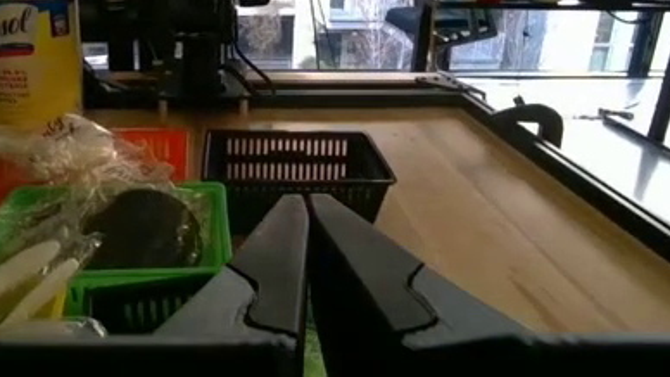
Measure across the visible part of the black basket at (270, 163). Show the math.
Physical size ≈ 13.4 cm
Edge pixels: (223, 182), (394, 182)
Apparent size = 394 - 223 = 171 px
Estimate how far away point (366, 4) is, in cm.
364.6
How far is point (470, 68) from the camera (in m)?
3.819
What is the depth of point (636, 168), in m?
2.768
